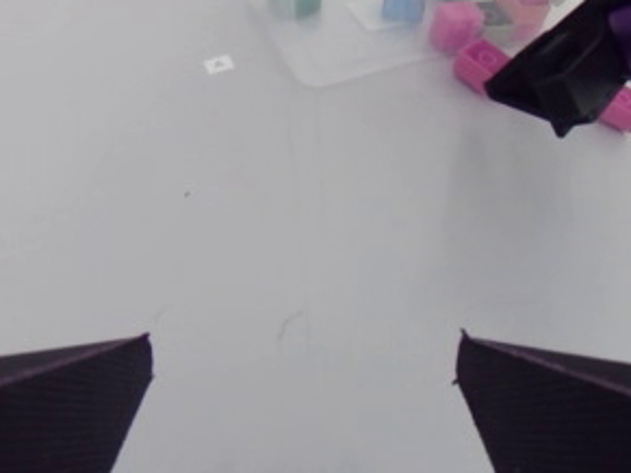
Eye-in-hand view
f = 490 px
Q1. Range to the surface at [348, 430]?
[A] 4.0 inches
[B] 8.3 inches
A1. [B]

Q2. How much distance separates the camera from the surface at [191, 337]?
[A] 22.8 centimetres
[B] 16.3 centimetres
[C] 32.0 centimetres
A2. [A]

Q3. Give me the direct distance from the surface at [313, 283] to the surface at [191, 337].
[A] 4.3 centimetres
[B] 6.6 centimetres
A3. [B]

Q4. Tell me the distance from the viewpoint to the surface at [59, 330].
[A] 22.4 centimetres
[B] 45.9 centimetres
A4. [A]

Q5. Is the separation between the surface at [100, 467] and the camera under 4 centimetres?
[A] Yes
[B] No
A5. [B]

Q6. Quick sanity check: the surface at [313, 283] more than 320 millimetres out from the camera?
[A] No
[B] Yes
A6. [A]

